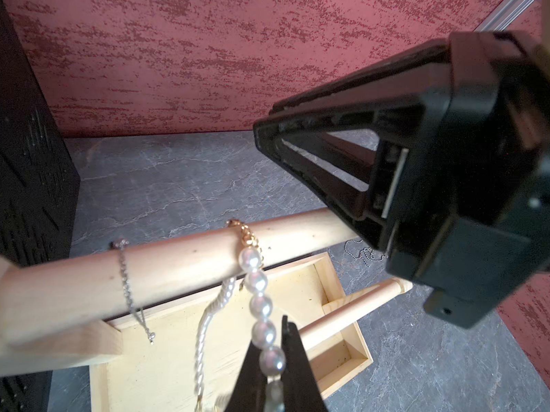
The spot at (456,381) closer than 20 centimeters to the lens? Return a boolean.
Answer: false
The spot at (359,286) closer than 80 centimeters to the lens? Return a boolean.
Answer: true
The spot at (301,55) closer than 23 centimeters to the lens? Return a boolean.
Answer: false
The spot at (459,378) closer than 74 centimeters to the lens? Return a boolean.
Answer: true
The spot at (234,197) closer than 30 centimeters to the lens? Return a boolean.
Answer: false
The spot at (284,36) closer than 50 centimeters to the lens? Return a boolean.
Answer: true
